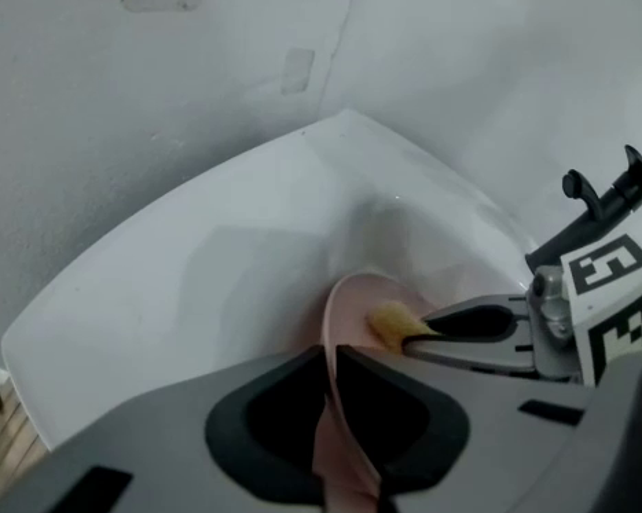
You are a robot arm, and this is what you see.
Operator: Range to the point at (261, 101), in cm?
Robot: 19.2
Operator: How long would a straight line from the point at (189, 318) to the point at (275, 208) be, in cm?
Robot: 8.5
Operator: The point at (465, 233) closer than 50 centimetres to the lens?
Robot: yes
